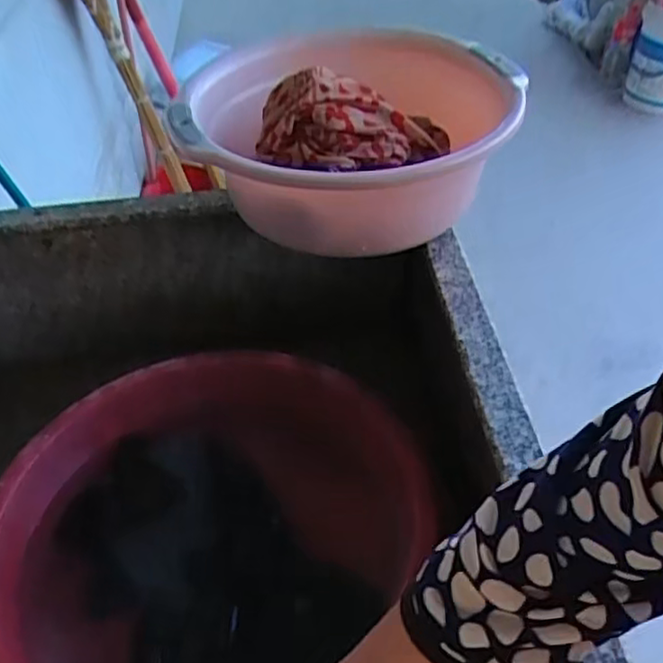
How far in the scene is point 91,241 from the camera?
2.446ft

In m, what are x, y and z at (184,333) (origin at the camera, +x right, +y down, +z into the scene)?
(-0.182, 0.004, 0.850)

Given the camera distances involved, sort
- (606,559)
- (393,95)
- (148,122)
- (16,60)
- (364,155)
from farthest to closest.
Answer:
(148,122), (16,60), (393,95), (364,155), (606,559)

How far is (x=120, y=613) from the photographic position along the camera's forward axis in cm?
56.1

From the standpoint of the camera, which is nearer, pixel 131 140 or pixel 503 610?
pixel 503 610

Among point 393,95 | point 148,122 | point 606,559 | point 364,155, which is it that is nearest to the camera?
point 606,559

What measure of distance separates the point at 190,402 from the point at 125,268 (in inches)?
8.24

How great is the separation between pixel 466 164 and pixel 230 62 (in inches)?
13.74

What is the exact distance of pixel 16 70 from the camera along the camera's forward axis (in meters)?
1.198

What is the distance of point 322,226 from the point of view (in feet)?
1.961

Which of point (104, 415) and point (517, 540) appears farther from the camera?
point (104, 415)

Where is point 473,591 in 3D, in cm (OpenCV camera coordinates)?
(6.7, 12.3, 31.0)

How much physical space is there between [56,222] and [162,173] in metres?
1.124

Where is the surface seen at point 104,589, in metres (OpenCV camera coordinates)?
(-0.194, 0.221, 0.577)

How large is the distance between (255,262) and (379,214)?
9.39 inches

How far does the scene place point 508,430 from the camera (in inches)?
19.62

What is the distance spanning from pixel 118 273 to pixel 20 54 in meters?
0.614

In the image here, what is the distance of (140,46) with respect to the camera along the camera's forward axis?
174.6 cm

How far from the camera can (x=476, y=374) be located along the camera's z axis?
542 mm

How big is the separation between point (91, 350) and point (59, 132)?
0.691 meters

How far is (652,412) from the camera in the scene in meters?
0.263

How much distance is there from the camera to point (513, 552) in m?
0.302

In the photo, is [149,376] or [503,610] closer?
[503,610]
